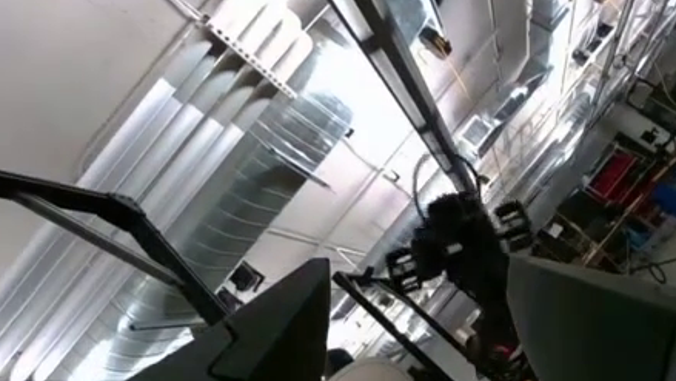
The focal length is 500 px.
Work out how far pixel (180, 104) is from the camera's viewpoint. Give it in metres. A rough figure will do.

2.19

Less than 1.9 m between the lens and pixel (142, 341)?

no

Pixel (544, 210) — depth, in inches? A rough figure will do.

219

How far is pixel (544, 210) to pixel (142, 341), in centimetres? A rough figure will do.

435

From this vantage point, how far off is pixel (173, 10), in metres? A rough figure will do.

2.26

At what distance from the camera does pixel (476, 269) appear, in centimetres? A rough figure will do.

58

